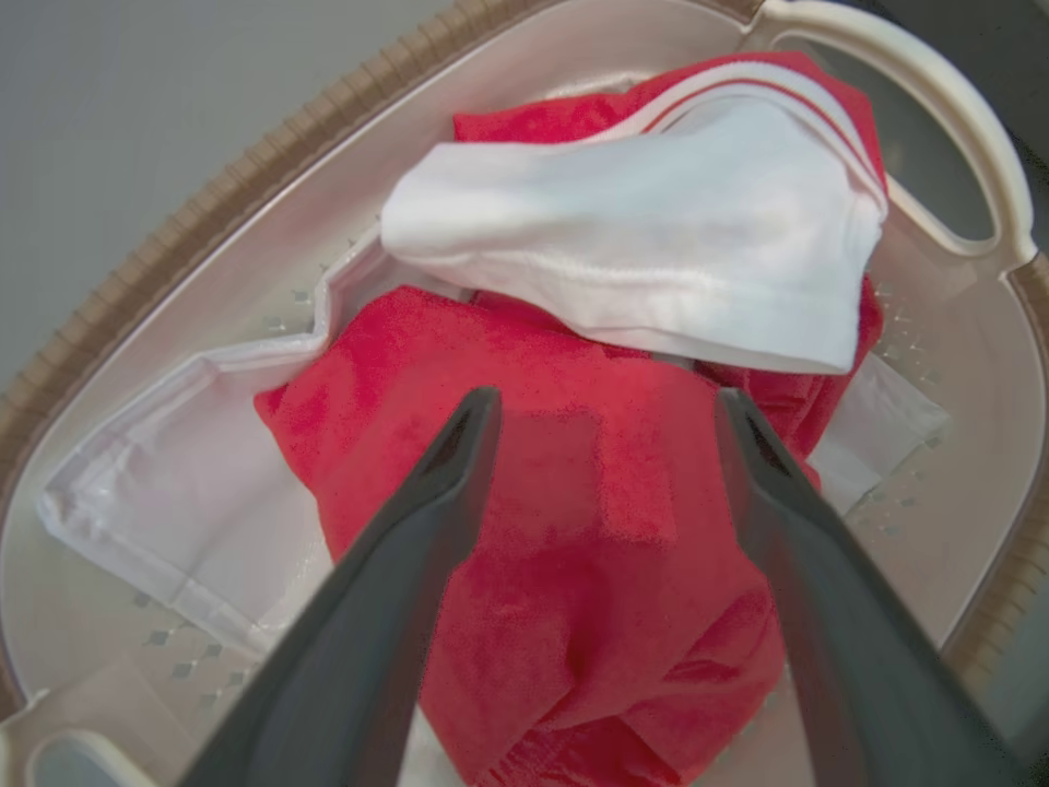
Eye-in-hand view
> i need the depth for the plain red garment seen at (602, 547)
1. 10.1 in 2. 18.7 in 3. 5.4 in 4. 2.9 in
3
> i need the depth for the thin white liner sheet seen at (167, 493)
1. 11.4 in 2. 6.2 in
2
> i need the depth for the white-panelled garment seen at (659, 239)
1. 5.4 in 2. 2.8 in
1
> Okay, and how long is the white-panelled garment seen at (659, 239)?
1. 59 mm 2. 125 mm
2
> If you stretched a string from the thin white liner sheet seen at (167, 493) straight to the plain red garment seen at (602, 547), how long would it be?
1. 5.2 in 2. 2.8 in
1
